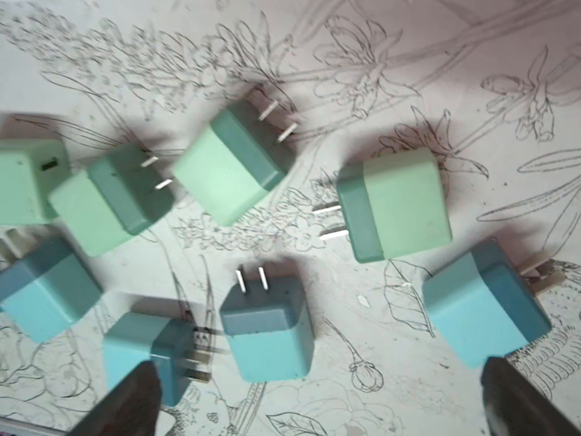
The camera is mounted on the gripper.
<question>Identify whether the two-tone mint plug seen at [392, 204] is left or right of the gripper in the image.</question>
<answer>Right.</answer>
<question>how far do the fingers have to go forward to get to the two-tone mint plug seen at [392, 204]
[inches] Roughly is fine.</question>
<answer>3 inches.</answer>
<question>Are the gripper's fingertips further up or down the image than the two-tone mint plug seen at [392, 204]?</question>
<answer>Down.</answer>
